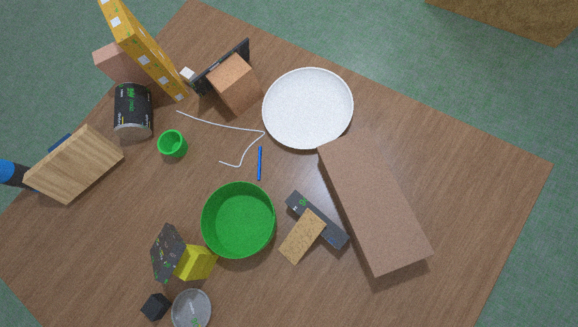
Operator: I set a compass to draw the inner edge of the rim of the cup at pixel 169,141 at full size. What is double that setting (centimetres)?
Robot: 4.7
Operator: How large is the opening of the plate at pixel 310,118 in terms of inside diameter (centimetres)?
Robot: 18.3
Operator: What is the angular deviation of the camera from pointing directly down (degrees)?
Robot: 20
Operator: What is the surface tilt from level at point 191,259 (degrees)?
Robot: 1
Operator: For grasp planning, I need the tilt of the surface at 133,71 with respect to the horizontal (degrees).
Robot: 90
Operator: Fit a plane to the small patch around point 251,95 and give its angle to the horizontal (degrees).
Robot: 90
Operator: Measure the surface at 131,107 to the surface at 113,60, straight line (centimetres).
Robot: 10.9
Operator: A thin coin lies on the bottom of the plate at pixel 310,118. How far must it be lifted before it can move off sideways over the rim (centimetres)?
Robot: 1.7
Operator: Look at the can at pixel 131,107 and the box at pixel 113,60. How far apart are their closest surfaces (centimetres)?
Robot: 2.4
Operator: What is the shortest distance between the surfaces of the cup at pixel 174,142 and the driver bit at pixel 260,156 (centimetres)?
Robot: 15.7
